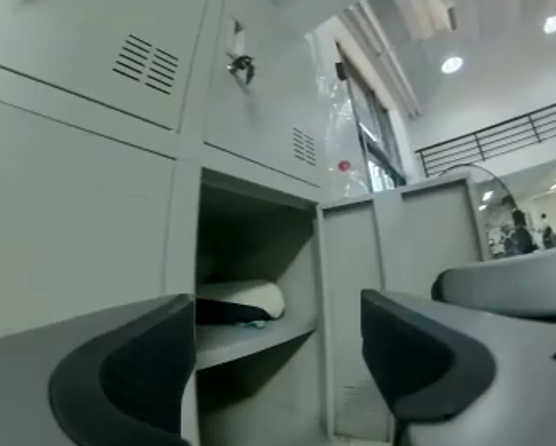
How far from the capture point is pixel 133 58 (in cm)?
19.7

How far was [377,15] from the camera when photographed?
3.214m

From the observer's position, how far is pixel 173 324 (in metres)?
0.072

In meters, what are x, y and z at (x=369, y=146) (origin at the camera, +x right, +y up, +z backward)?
(1.345, 1.091, -3.290)

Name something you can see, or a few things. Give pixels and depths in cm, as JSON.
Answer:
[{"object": "open locker", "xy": [253, 262], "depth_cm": 58.4}]

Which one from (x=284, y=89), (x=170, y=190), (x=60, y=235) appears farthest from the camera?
(x=284, y=89)

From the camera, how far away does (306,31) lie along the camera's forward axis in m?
1.231

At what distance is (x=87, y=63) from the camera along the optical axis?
0.526ft

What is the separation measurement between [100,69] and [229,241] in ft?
1.674

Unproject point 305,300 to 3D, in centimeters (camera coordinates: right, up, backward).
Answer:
(5.3, -15.5, -47.7)

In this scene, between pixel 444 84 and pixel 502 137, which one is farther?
pixel 444 84

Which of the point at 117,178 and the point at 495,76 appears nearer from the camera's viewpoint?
the point at 117,178

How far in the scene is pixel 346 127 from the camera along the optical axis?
831 millimetres

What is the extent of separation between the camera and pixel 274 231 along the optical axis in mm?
552

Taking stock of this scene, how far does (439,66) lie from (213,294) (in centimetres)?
642.4

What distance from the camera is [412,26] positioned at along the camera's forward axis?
3344 mm

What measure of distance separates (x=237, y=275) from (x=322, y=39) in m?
2.498

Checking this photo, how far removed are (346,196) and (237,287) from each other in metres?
0.329
